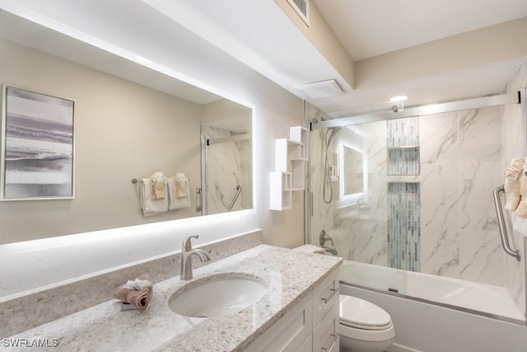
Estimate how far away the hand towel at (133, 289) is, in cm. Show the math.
Edges: (113, 292), (152, 292)
Real span ≈ 14.2 cm
Span in pixels = 152 - 113 = 39 px
Focal length ≈ 250 px
Depth = focal length × real span / span in pixels = 250 × 14.2 / 39 = 91.0 cm
